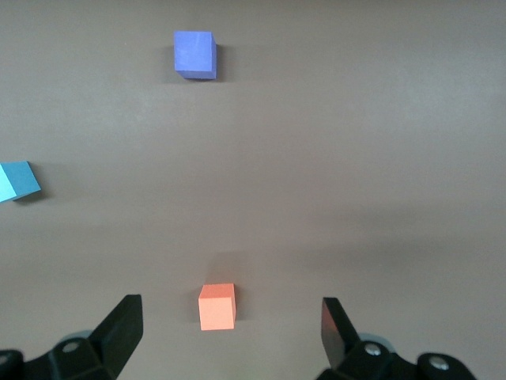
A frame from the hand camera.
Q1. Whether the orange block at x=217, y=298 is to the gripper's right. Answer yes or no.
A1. No

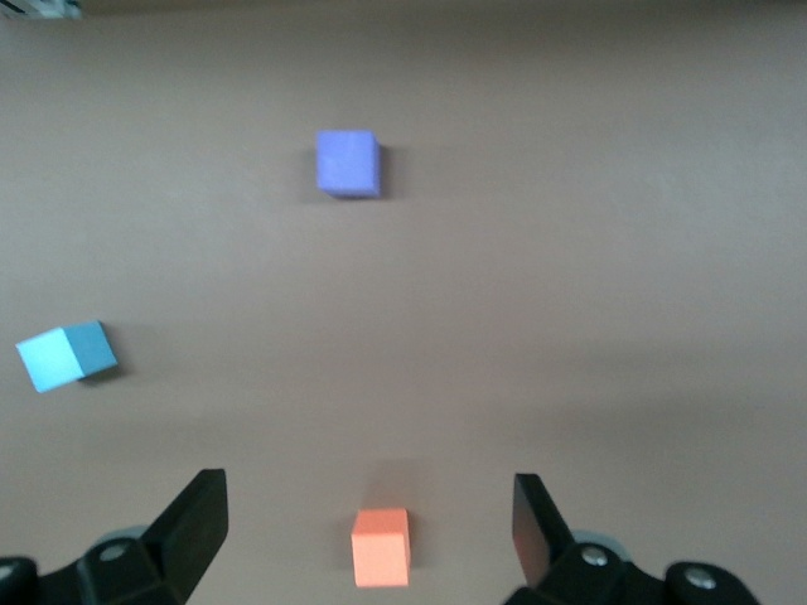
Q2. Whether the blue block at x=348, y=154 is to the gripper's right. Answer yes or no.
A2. No

